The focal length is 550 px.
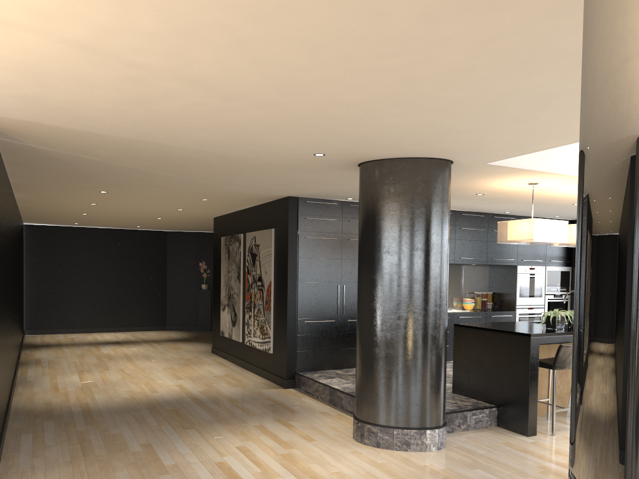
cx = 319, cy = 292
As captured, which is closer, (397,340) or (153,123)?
(153,123)

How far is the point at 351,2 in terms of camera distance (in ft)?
7.16

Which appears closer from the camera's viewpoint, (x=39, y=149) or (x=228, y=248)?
(x=39, y=149)

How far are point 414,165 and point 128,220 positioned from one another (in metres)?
8.63

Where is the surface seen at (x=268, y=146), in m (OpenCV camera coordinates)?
(-0.44, -1.25, 4.71)

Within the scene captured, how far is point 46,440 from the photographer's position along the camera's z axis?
5.31 m

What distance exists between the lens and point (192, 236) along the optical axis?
1519cm

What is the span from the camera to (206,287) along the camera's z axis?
15082 mm

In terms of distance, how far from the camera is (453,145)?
15.0 ft

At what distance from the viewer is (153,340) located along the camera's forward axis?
1291cm

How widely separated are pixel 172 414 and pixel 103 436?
1.00m

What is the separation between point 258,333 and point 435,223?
4382mm

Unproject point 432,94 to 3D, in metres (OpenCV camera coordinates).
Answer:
(0.67, -1.18, 3.28)

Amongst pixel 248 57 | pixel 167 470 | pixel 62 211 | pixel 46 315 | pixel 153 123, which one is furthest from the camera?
pixel 46 315

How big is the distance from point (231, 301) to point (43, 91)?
6.74 metres

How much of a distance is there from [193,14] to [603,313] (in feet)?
7.69

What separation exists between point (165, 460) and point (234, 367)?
469 centimetres

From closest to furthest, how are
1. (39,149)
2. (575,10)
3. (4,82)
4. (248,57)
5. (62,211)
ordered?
(575,10), (248,57), (4,82), (39,149), (62,211)

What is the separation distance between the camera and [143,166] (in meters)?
5.71

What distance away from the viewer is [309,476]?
4.48 m

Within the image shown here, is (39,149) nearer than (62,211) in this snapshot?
Yes

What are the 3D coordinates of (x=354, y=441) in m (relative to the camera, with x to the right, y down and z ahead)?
(0.34, 1.48, 5.43)

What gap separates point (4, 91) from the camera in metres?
3.35
